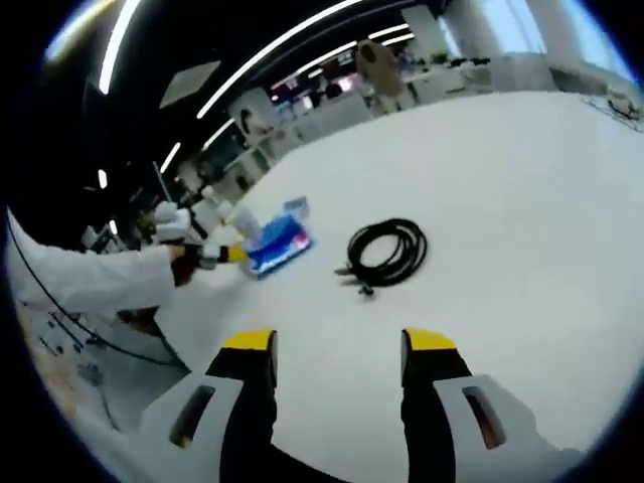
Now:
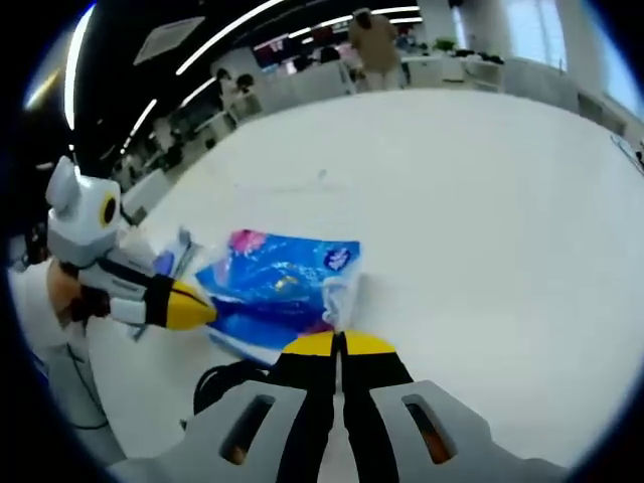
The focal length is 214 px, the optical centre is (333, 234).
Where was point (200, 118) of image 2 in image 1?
[224, 159]
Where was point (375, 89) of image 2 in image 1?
[391, 111]
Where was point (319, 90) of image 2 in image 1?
[349, 117]
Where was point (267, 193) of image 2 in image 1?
[349, 175]
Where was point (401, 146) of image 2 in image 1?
[423, 140]
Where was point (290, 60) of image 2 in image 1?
[304, 95]
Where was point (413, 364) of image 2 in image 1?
[454, 203]
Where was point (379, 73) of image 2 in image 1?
[391, 97]
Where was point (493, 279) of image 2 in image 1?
[479, 174]
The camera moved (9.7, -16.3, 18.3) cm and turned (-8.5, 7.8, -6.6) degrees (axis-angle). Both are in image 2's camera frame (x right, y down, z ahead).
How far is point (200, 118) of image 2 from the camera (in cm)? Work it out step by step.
Match in image 1: (224, 159)
Lens distortion: too large to triangulate
Estimated depth ~ 349.2 cm
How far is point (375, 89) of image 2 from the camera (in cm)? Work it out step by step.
Match in image 1: (391, 111)
Lens distortion: too large to triangulate
Estimated depth ~ 208.7 cm
